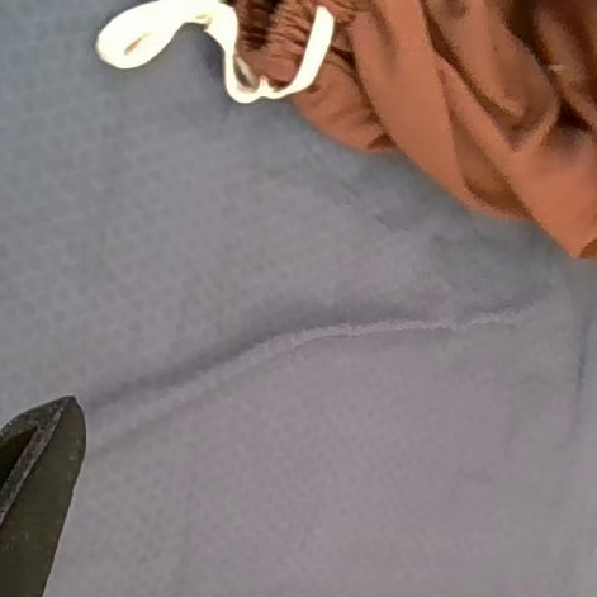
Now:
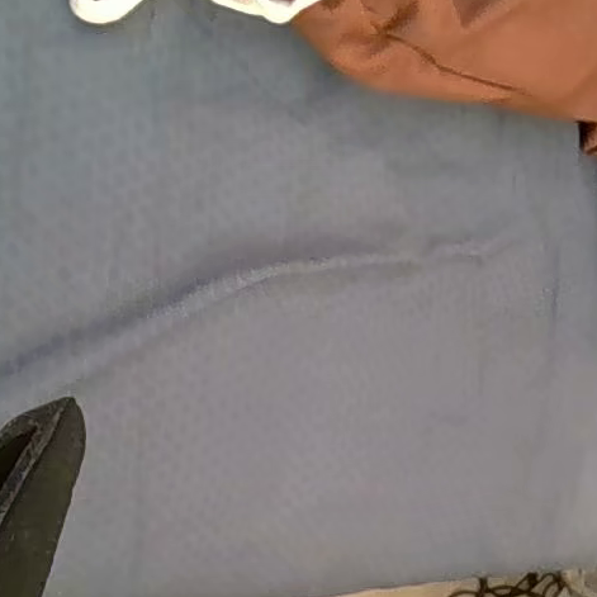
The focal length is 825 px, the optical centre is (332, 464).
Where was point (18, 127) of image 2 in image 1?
[107, 195]
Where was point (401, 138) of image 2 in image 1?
[446, 214]
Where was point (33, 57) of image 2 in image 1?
[125, 134]
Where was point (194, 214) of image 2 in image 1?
[255, 278]
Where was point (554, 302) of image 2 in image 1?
[580, 370]
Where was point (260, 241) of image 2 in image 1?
[313, 304]
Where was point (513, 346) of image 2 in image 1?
[540, 410]
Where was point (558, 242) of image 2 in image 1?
[587, 314]
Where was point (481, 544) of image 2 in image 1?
out of view
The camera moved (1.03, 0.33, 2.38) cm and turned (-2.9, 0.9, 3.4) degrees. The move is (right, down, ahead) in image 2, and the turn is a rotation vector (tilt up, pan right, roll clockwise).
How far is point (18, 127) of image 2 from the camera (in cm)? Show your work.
Match in image 1: (107, 195)
Lens distortion: small
With the camera's turn undone = (107, 195) rotated by (2.9, -0.9, -3.4) degrees = (72, 161)
Parallax in x = 72 - 18 = 54 px
Pixels from centre = 72 - 332 = -260 px
Depth = (focal length * move right - pixels from centre * move ahead) / parallax = (825 * 1.03 - (-260) * 2.38) / 54 = (849.75 - (-618.8)) / 54 = 1468.55 / 54 = 27.2 cm
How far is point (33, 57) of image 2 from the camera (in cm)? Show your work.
Match in image 1: (125, 134)
Lens distortion: small
With the camera's turn undone = (125, 134) rotated by (2.9, -0.9, -3.4) degrees = (86, 97)
Parallax in x = 86 - 33 = 53 px
Pixels from centre = 86 - 332 = -246 px
Depth = (focal length * move right - pixels from centre * move ahead) / parallax = (825 * 1.03 - (-246) * 2.38) / 53 = (849.75 - (-585.48)) / 53 = 1435.23 / 53 = 27.1 cm
